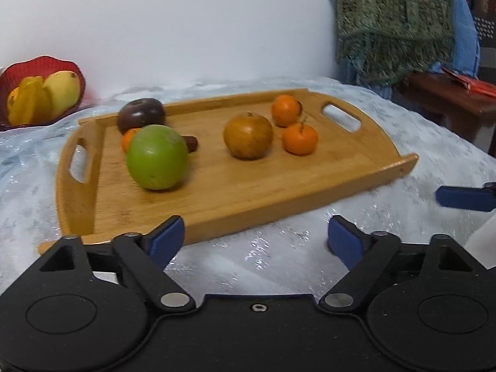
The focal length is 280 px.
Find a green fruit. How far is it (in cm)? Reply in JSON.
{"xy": [157, 156], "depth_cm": 22.6}
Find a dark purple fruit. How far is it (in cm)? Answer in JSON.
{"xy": [144, 111], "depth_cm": 32.0}
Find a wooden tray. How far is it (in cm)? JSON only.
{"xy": [227, 195], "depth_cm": 25.4}
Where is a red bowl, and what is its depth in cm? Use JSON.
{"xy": [44, 66], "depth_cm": 45.9}
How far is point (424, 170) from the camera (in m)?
0.317
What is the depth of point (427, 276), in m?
0.062
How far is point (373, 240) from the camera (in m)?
0.101
